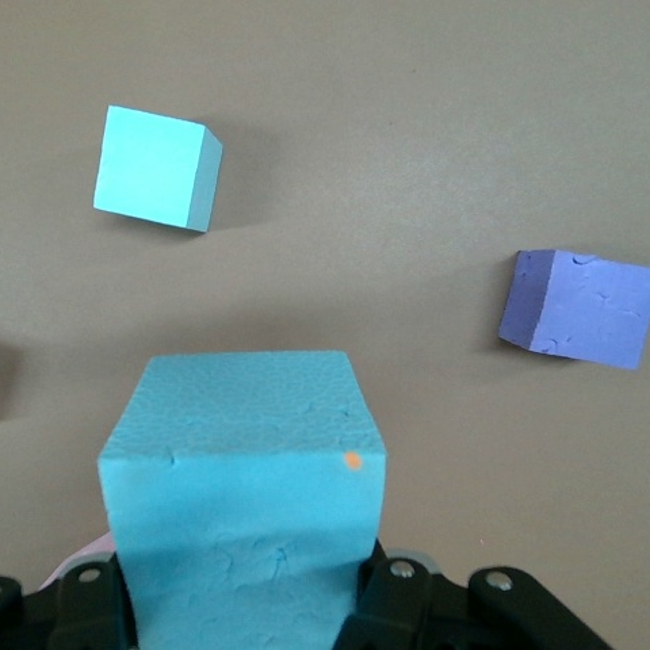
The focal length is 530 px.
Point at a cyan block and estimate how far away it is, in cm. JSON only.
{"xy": [243, 461], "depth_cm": 10.5}
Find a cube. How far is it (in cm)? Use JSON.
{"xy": [577, 305], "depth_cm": 30.0}
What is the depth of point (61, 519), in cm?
40.7
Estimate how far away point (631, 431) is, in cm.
36.4
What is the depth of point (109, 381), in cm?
39.1
